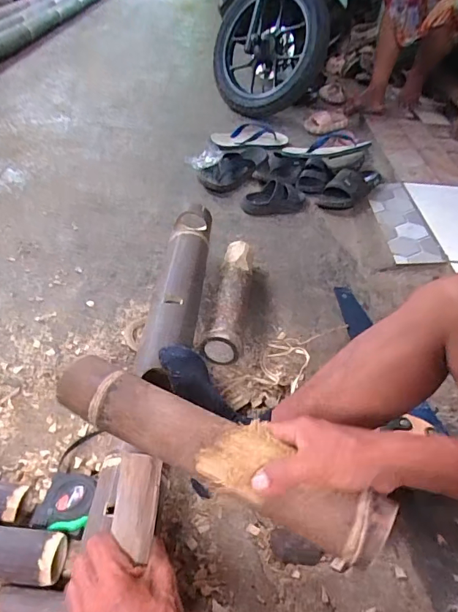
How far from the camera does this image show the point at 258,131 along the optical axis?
147.7 cm

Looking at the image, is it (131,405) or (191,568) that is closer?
(131,405)

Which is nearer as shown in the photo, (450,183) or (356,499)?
(356,499)

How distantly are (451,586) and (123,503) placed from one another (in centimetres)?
45.6

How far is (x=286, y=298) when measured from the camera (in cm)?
96.1

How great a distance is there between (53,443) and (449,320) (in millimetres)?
586

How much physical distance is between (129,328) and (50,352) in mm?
149

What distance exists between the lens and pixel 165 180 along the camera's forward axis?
1225mm

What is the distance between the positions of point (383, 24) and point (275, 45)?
1.217 ft

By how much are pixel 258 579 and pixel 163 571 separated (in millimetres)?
205

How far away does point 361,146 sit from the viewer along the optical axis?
1.265 metres

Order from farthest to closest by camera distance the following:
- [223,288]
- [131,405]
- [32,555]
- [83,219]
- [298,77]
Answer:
[298,77] → [83,219] → [223,288] → [32,555] → [131,405]

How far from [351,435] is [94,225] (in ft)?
2.929

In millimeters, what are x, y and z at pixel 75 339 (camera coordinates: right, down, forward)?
(-293, 63, 819)

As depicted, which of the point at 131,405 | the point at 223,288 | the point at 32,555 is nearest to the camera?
the point at 131,405

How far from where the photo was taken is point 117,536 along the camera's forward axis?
0.405 metres

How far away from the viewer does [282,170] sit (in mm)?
1284

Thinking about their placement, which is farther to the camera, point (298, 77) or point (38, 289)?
point (298, 77)

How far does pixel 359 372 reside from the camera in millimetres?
507

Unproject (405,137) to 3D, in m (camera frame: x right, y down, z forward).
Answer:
(0.629, -0.603, 1.540)

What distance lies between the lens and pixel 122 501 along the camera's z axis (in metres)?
0.412

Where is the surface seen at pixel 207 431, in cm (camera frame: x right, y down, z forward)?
(-2.1, 12.1, 41.6)

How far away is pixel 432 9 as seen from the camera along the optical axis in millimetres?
1303
